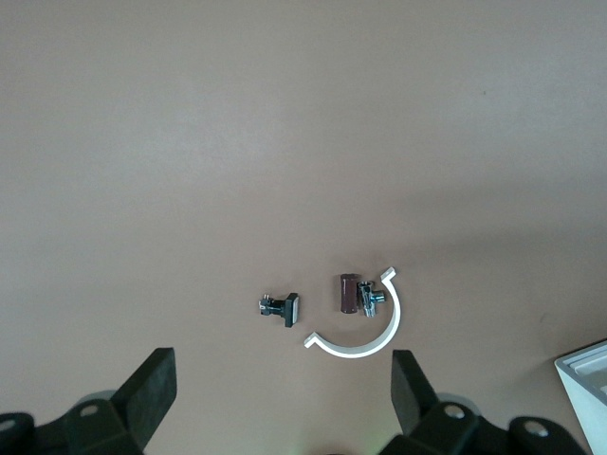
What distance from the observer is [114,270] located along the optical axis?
645 millimetres

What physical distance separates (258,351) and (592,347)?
566 millimetres

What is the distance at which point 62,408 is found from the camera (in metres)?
0.70

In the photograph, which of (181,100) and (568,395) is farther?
(568,395)

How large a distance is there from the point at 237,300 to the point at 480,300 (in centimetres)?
41.4

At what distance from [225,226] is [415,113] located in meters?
0.35

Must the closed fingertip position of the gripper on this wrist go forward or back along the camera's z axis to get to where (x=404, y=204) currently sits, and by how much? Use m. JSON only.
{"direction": "forward", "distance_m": 0.430}

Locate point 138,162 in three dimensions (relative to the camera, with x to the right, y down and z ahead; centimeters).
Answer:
(-27.8, -11.5, 60.7)

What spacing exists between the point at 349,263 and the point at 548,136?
367mm

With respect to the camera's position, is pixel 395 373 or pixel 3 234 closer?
pixel 395 373

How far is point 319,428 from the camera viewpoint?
0.68 metres

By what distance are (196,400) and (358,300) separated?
36.1cm

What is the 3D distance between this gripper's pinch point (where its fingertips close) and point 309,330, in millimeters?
493

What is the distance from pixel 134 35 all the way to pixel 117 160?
0.649 ft

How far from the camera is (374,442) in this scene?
26.72 inches

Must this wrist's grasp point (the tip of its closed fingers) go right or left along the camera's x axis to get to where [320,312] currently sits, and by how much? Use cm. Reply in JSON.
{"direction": "right", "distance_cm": 3.4}

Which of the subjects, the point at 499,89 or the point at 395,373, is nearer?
the point at 395,373

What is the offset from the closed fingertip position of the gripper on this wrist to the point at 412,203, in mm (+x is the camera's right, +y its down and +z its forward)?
(181, -108, 429)

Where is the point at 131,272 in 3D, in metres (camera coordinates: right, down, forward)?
(-0.308, 0.072, 0.644)

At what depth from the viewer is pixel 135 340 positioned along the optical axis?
26.30 inches

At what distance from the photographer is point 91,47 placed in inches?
22.69

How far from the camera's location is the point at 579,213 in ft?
1.91

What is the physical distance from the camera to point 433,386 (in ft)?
2.14

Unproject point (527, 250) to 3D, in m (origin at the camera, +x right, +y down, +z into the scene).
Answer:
(0.362, 0.031, 0.596)

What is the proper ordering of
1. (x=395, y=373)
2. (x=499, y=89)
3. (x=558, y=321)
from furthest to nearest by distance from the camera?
1. (x=558, y=321)
2. (x=499, y=89)
3. (x=395, y=373)

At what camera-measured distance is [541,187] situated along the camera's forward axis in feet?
1.89

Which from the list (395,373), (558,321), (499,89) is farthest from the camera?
(558,321)
